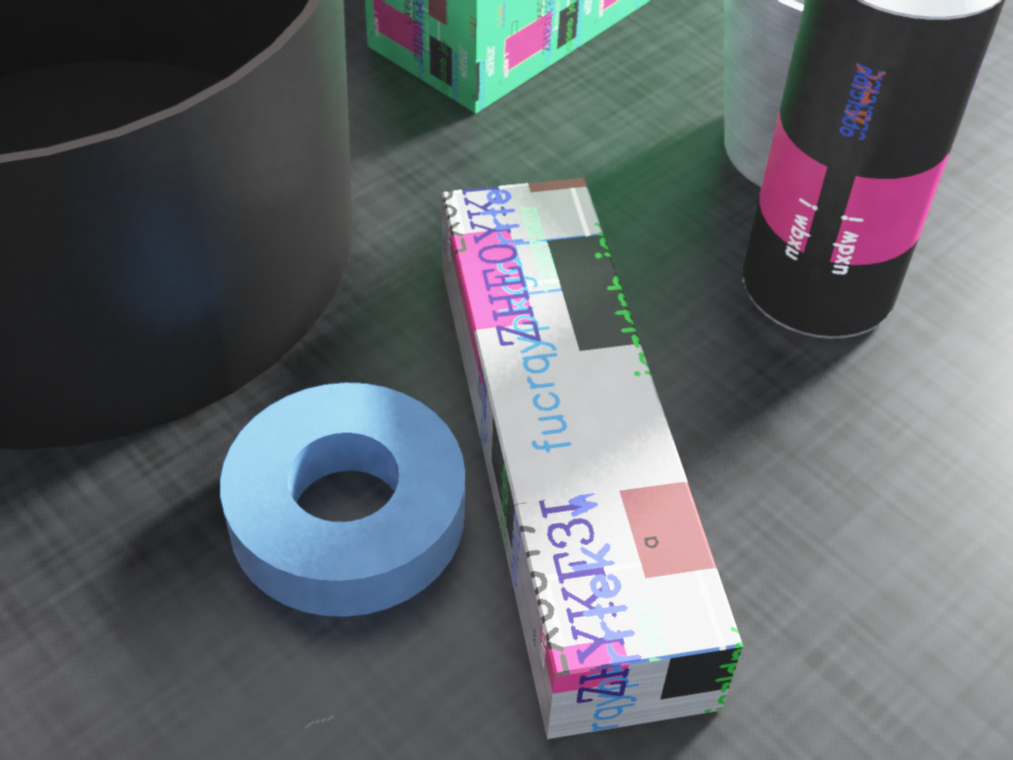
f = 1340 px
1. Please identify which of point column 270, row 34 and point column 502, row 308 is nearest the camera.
Closer: point column 502, row 308
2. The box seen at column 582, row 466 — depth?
I'd say 37.1 cm.
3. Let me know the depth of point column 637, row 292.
Roughly 46.5 cm.
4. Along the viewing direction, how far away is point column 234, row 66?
Somewhere near 52.2 cm.
